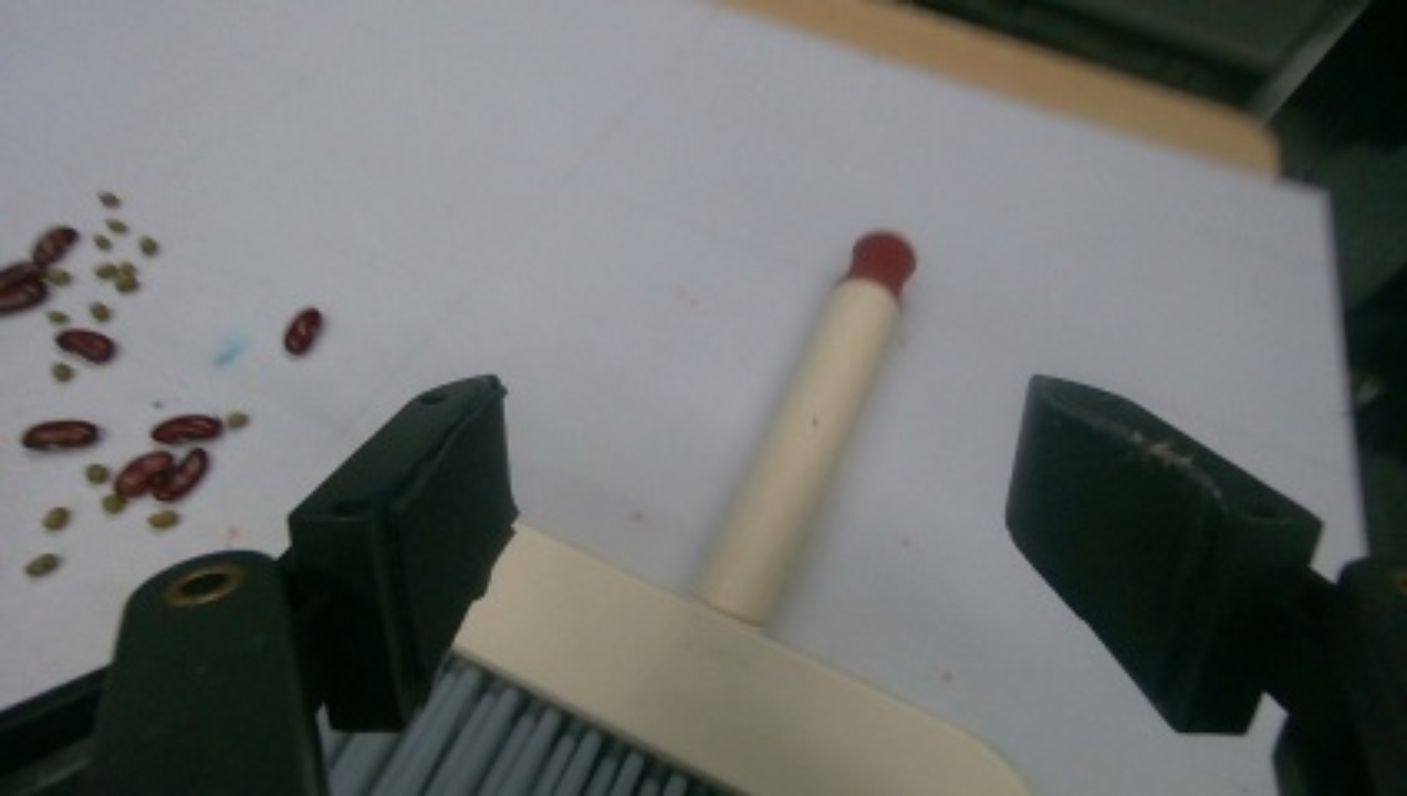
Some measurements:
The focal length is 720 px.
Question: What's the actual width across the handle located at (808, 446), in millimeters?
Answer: 22 mm.

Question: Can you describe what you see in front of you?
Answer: A brush with a cream body, a red-tipped handle and grey bristles lies on a white surface between my dark gripper fingers. To the left, dark red beans and small green beans are scattered about. A light brown edge and a dark background are visible at the top right.

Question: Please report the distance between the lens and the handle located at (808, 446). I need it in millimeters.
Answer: 204 mm.

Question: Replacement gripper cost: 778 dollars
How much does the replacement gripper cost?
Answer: 778 dollars

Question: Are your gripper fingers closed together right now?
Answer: No, they are spread apart.

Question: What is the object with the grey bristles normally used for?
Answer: Sweeping up debris

